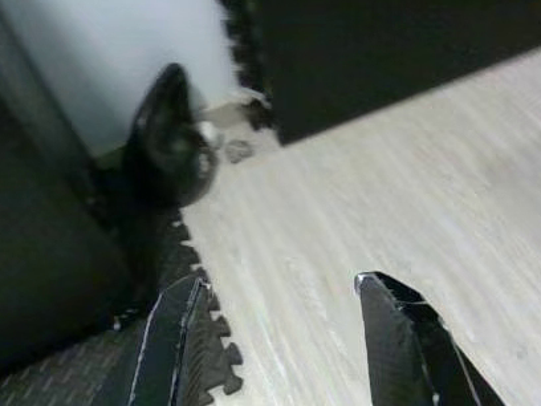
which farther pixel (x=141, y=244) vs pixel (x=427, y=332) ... Pixel (x=141, y=244).
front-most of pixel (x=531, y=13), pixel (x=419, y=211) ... Pixel (x=419, y=211).
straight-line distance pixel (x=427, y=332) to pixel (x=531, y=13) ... 44.8 inches.
